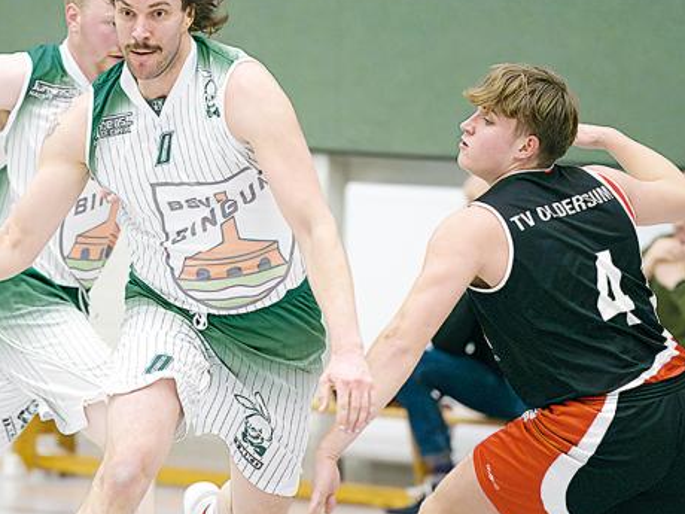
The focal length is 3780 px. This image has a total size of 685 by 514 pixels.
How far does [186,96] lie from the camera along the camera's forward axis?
8984 millimetres

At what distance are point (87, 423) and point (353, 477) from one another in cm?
991

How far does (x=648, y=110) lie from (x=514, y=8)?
91 centimetres

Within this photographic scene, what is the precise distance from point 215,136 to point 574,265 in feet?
3.48

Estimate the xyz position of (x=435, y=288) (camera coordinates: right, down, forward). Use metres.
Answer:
(0.20, 0.07, 8.05)

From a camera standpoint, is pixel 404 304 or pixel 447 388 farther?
pixel 447 388

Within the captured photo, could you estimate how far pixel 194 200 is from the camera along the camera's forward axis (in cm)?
910

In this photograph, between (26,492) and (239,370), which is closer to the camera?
(239,370)

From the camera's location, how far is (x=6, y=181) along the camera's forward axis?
425 inches

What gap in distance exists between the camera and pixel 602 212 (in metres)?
8.53

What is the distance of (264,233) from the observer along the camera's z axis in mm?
9303

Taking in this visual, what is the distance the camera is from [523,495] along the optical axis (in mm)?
8349

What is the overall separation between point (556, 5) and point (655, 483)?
10.2 m

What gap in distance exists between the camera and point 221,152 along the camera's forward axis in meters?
8.99

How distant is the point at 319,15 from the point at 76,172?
10289 mm

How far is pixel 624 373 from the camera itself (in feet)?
27.7

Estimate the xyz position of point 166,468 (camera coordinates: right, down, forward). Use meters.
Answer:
(-0.92, 1.11, 19.77)

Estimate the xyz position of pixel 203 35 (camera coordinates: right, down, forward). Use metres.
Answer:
(-0.34, -0.54, 9.20)

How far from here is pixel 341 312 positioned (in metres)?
7.95

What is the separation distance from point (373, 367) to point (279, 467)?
5.70 ft

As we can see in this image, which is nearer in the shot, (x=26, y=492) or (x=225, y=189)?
(x=225, y=189)
